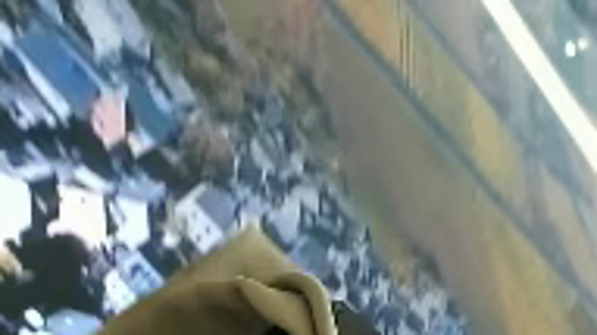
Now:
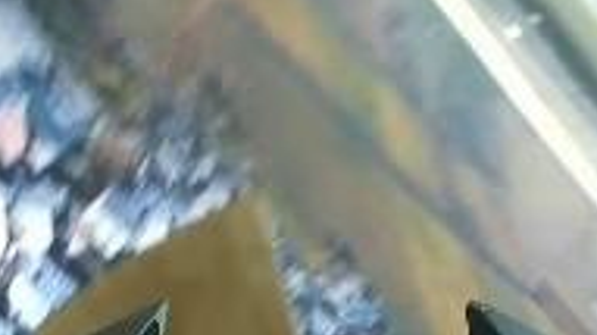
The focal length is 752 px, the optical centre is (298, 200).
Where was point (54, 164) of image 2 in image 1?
[154, 152]
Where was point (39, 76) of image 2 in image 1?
[141, 60]
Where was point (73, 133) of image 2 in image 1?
[172, 118]
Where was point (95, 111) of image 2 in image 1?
[194, 97]
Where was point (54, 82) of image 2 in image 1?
[156, 68]
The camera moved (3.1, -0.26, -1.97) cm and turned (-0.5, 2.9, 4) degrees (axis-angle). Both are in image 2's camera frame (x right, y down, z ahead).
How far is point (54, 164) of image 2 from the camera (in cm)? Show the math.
Same point in image 1: (154, 152)
Lens distortion: small
Without the rotation = (154, 152) rotated by (0.5, -2.9, -4) degrees = (111, 156)
Shift in x = 111 - 54 = 57 px
Pixels from centre = 111 - 298 = -187 px
Depth = (focal length * move right - pixels from centre * move ahead) / shift = (752 * 3.1 - (-187) * (-1.97)) / 57 = (2331.2 - 368.39) / 57 = 1962.81 / 57 = 34.4 cm
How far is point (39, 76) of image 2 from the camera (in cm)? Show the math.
Same point in image 1: (141, 60)
Lens distortion: small
Without the rotation = (141, 60) rotated by (0.5, -2.9, -4) degrees = (91, 64)
Shift in x = 91 - 39 = 52 px
Pixels from centre = 91 - 298 = -207 px
Depth = (focal length * move right - pixels from centre * move ahead) / shift = (752 * 3.1 - (-207) * (-1.97)) / 52 = (2331.2 - 407.79) / 52 = 1923.41 / 52 = 37.0 cm
